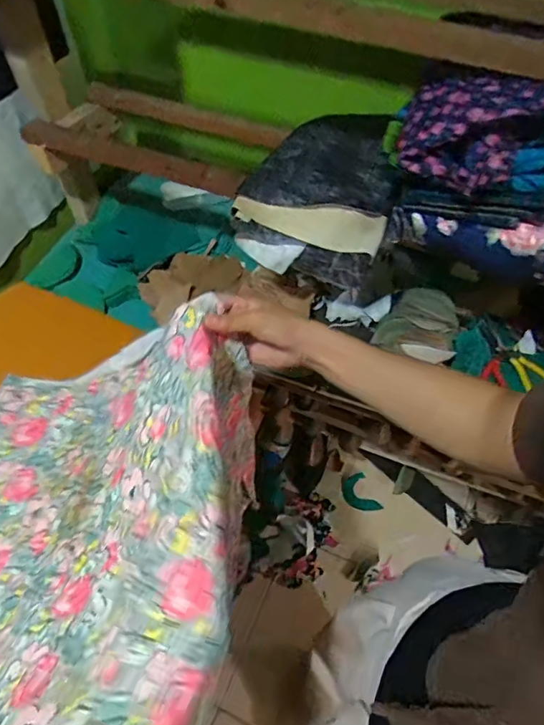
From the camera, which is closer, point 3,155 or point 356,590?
point 3,155

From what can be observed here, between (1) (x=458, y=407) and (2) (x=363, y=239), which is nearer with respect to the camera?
(1) (x=458, y=407)

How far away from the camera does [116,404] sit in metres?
0.590

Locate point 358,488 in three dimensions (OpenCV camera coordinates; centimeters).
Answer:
(23.0, 33.3, 130.4)

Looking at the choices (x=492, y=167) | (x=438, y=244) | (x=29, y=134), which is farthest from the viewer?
(x=29, y=134)

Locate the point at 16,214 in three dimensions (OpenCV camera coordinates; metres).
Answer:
(-0.460, -0.266, 0.900)

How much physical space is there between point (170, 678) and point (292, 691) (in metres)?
0.893

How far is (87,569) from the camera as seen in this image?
1.600 ft

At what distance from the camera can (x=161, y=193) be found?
40.31 inches

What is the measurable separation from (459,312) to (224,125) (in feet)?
1.706

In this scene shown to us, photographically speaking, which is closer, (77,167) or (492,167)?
(492,167)

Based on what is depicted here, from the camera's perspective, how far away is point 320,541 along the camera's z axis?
123.2 cm

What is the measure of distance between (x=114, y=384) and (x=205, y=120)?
520 mm

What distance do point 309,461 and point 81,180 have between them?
874mm

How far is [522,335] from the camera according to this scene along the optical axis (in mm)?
843

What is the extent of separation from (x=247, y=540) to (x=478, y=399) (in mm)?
913

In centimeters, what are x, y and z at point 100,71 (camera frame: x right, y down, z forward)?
(-36.1, -61.5, 104.9)

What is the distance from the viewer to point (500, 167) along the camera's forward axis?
507 millimetres

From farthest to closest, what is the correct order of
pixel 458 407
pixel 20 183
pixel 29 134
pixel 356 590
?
pixel 356 590 > pixel 20 183 > pixel 29 134 > pixel 458 407

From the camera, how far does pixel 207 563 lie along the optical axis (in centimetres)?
37.5

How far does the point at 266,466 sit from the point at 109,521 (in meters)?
0.847

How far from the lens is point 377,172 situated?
25.96 inches

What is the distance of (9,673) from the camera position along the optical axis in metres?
0.430
